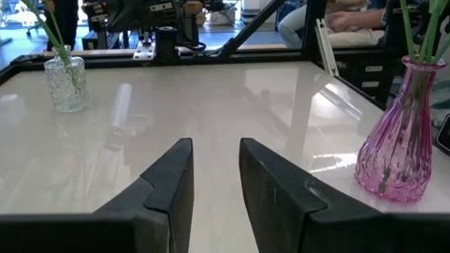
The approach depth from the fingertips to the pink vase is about 0.180 m.
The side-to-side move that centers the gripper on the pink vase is 0.206 m right.
